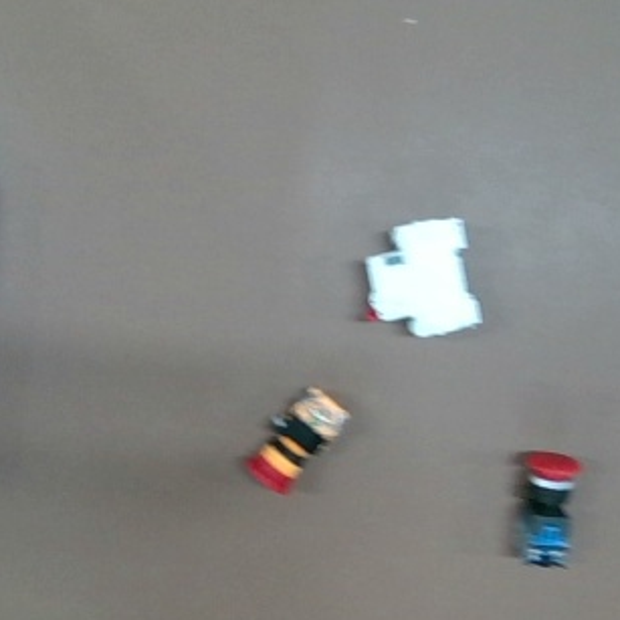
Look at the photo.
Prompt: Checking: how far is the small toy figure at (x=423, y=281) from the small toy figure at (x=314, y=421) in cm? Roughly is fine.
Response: The distance of the small toy figure at (x=423, y=281) from the small toy figure at (x=314, y=421) is about 12 centimeters.

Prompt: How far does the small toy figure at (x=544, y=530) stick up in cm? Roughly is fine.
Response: In this pose, the height of the small toy figure at (x=544, y=530) is 3 centimeters.

